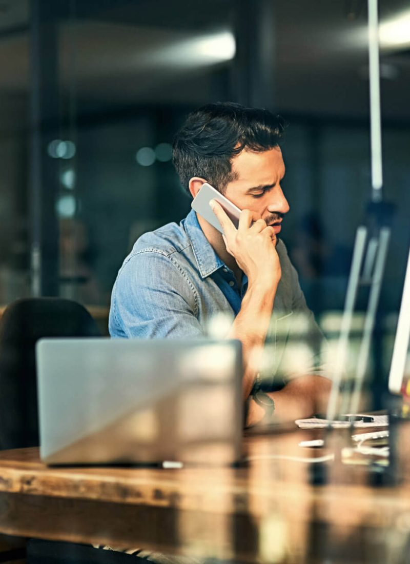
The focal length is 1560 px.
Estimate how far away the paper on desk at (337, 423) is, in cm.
312.9
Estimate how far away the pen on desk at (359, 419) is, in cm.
318.7
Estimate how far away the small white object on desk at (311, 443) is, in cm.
285.0
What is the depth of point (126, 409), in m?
2.596
